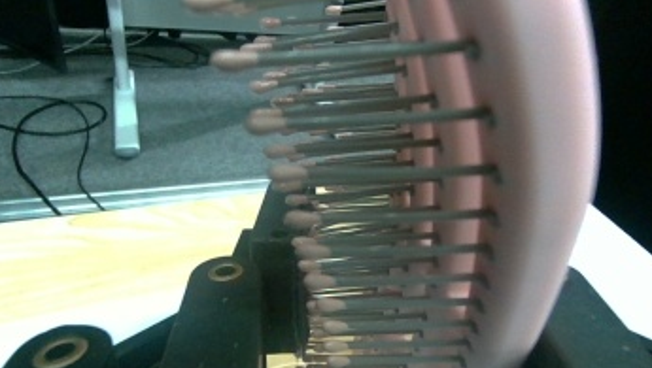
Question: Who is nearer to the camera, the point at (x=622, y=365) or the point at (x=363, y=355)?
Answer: The point at (x=622, y=365) is nearer.

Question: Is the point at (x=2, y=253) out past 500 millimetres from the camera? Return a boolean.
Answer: False

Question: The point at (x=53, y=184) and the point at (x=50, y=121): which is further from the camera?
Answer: The point at (x=50, y=121) is deeper.

